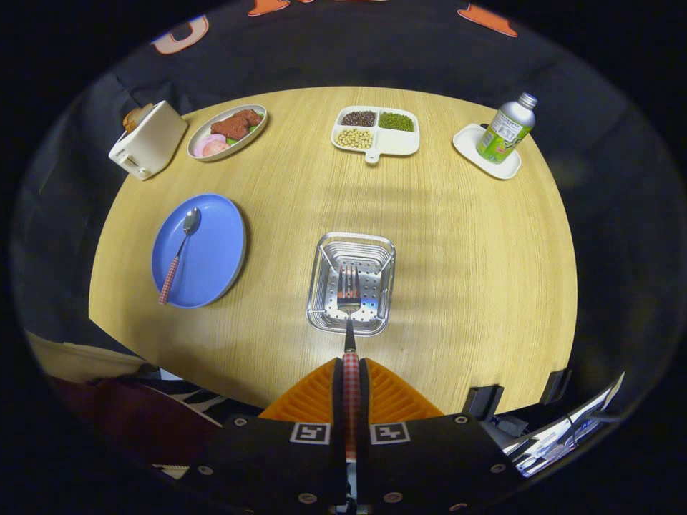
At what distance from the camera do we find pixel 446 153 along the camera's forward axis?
0.360 metres

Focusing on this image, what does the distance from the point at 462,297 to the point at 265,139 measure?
0.487 m

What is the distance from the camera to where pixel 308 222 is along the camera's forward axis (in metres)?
0.336

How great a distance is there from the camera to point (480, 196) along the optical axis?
328 mm

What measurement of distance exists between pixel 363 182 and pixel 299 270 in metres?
0.183

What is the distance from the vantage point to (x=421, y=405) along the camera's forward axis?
7.7cm

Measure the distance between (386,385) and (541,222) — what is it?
420 mm

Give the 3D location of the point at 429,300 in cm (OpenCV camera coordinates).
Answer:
(11.2, 6.3, 28.5)

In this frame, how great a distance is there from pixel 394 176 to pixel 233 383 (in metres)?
0.451

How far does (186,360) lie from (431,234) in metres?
0.457

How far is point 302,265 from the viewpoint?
31.7 centimetres

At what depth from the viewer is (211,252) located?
0.332 m

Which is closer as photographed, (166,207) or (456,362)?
(456,362)

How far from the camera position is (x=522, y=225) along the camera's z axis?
1.005ft

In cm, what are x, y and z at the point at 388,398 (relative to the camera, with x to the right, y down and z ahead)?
(2.0, 7.3, 8.7)

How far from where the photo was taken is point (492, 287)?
28.1 cm

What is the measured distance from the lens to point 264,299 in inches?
12.12

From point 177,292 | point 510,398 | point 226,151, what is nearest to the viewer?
point 510,398

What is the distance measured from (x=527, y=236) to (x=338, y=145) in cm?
36.7

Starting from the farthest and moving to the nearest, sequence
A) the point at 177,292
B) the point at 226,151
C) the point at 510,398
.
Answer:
the point at 226,151 → the point at 177,292 → the point at 510,398

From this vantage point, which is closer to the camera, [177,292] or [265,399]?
[265,399]

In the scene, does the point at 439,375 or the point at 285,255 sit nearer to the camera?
the point at 439,375

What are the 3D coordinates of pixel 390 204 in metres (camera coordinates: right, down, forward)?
(0.069, -0.091, 0.335)
